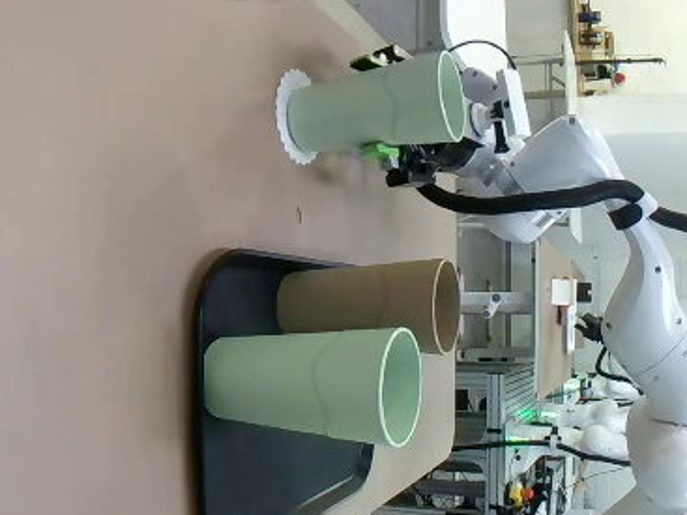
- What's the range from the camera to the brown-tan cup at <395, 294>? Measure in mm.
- I'd estimate 563 millimeters.
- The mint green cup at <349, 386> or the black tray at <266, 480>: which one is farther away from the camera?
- Farther: the black tray
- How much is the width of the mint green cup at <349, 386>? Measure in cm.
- It's about 7 centimeters across.
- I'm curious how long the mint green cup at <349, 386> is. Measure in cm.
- That's around 16 centimeters.
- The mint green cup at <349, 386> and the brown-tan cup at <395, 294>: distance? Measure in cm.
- ~15 centimeters
